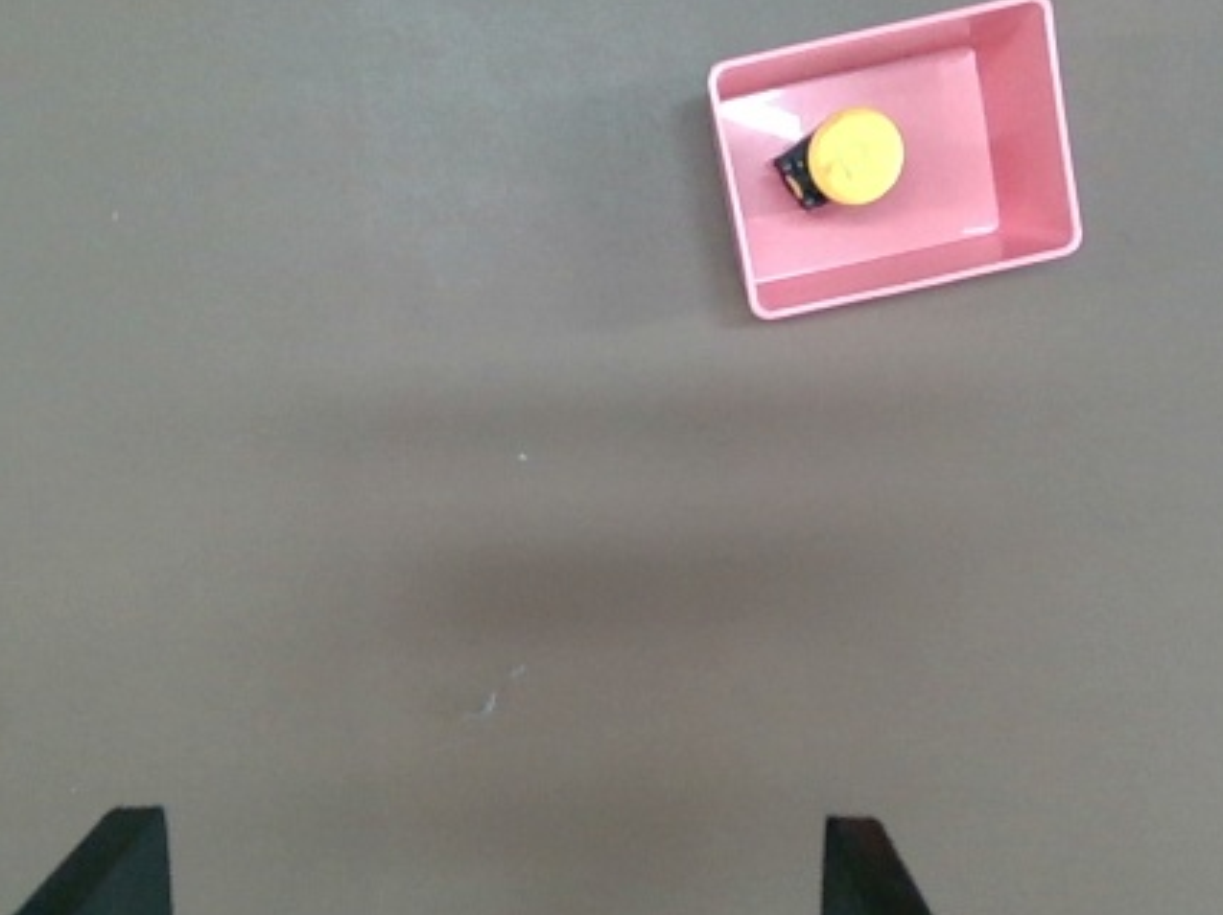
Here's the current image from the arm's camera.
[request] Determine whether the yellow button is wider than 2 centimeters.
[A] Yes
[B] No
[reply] [A]
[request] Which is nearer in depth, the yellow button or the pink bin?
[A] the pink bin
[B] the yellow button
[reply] [B]
